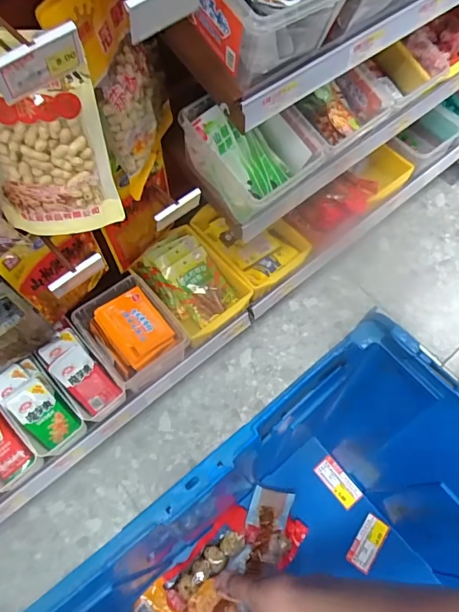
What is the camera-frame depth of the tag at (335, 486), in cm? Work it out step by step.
Edge pixels: (320, 461), (356, 503)
True size parallel to the image plane ≈ 7.3 cm
Size in the image = sqrt((356 - 320)^2 + (503 - 461)^2) = 55 px
Focal length ≈ 440 px
Distance from the camera = focal length * true size / size in the image = 440 * 7.3 / 55 = 58.4 cm
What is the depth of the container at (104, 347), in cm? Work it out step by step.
Edge pixels: (101, 293), (164, 374)
True size parallel to the image plane ≈ 21.3 cm
Size in the image = sqrt((164 - 101)^2 + (374 - 293)^2) = 103 px
Distance from the camera = focal length * true size / size in the image = 440 * 21.3 / 103 = 91.0 cm
